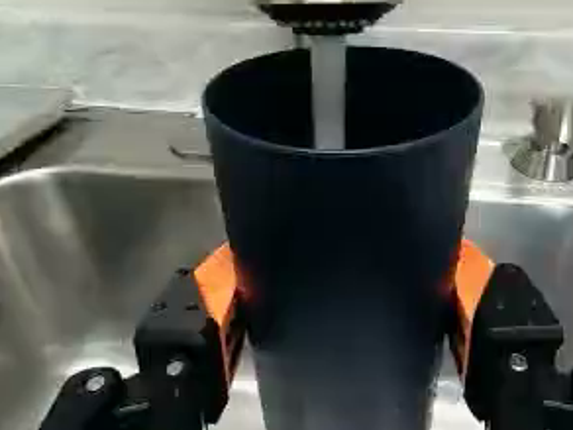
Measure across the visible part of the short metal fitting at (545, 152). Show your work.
True span ~ 6.4 cm
Endpoints: (541, 181), (554, 99)
Span in the image = sqrt((554 - 541)**2 + (181 - 99)**2) = 83 px
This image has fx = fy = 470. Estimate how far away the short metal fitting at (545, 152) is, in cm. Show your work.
Depth = focal length * true span / span in the image = 470 * 6.4 / 83 = 36.2 cm
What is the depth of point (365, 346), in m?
0.129
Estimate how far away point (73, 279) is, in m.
0.424
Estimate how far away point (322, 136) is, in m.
0.168
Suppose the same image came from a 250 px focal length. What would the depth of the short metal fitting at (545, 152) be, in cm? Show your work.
Depth = focal length * true span / span in the image = 250 * 6.4 / 83 = 19.3 cm
